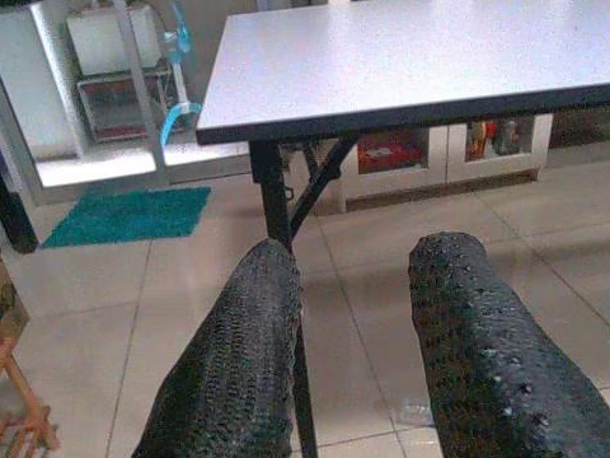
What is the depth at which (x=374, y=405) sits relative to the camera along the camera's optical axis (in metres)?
1.01

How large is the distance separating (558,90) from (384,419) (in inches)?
27.52

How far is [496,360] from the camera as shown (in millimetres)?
63

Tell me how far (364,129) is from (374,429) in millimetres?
660

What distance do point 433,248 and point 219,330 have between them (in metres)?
0.04

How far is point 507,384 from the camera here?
0.06m

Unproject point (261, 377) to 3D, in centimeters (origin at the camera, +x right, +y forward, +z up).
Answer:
(-0.5, 6.4, -1.8)

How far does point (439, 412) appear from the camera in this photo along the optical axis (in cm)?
7.2

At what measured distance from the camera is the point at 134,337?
4.018ft

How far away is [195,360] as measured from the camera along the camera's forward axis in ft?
0.22

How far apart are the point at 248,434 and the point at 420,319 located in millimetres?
42

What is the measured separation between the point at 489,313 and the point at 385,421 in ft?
3.21

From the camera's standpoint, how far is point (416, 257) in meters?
0.10

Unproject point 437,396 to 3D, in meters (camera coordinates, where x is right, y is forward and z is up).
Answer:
(0.019, 0.073, -0.024)

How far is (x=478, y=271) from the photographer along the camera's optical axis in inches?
3.16

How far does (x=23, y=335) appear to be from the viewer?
126.5 cm

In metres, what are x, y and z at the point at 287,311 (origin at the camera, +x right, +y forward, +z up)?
(-0.003, 0.078, -0.012)

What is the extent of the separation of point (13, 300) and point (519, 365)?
4.637ft
